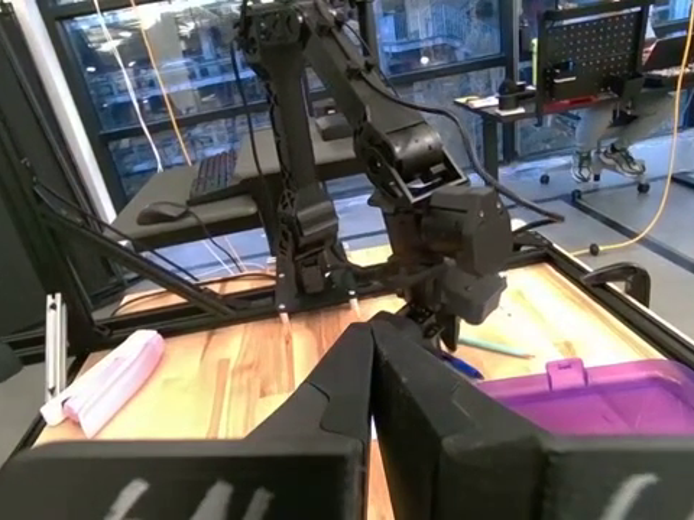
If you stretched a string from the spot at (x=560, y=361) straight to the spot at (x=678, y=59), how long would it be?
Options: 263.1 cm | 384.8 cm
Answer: 263.1 cm
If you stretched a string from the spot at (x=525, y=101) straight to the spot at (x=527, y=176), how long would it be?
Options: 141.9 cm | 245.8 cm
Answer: 141.9 cm
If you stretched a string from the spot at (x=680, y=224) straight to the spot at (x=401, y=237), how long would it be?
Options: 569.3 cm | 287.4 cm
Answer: 287.4 cm
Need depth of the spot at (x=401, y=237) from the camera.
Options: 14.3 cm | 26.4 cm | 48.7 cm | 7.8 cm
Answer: 48.7 cm
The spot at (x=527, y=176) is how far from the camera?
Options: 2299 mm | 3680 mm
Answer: 3680 mm
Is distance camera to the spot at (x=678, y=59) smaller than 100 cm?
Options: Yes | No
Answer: No
